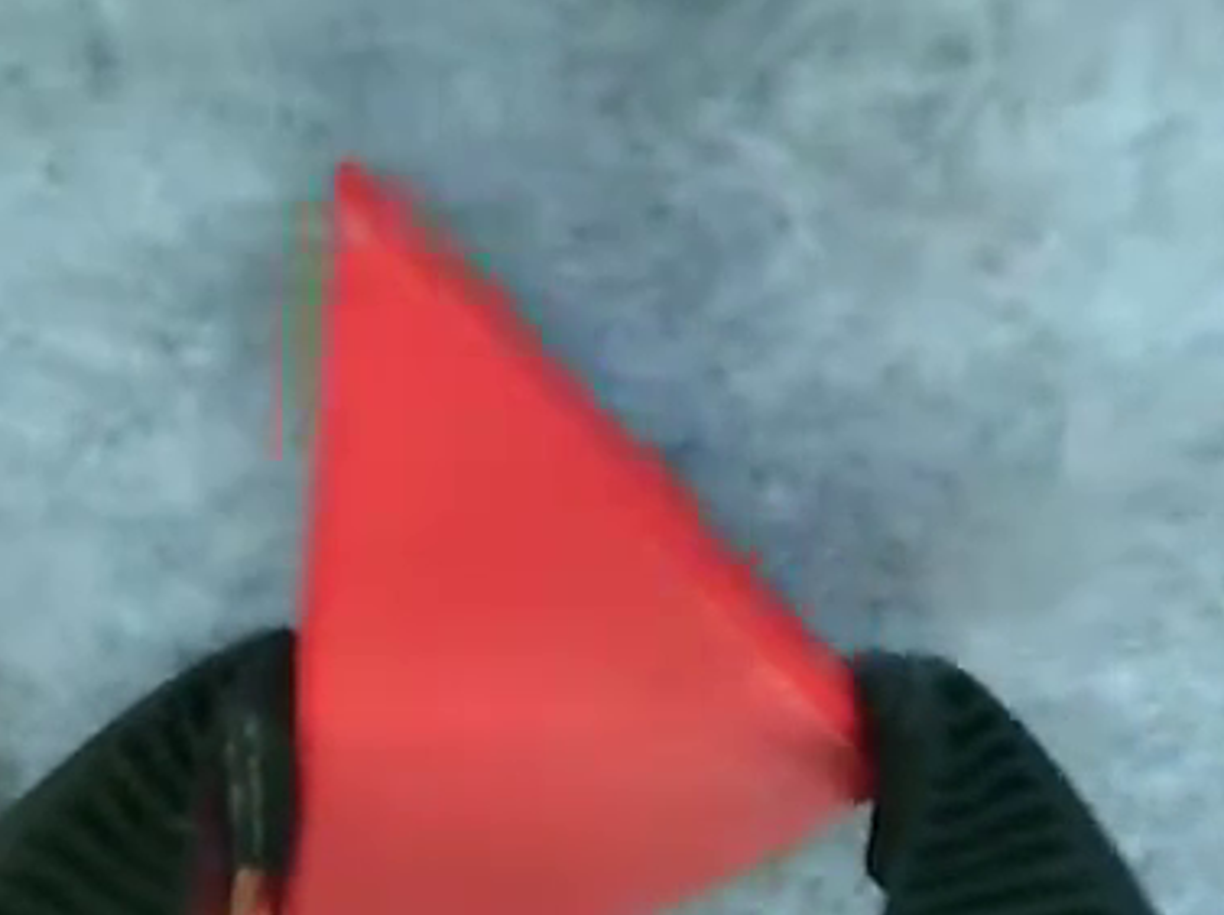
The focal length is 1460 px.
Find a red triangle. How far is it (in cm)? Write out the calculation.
Position in the image: (563, 718)
Edges: (304, 633), (845, 672)
Size in pixels = √((845 − 304)² + (672 − 633)²) = 542 px
Physical size ≈ 3.9 cm
Depth = focal length × physical size ÷ size in pixels = 1460 × 3.9 ÷ 542 = 10.5 cm
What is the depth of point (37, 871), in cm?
9.1
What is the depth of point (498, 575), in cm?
10.0
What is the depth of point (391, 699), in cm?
10.6
